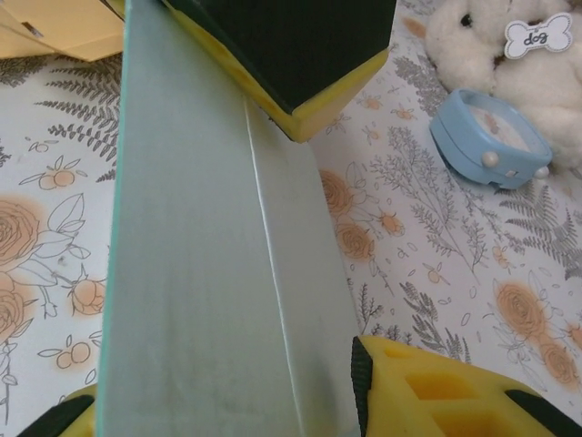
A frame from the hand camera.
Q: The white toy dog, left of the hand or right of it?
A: right
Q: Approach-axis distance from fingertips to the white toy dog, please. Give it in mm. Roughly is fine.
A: 287 millimetres
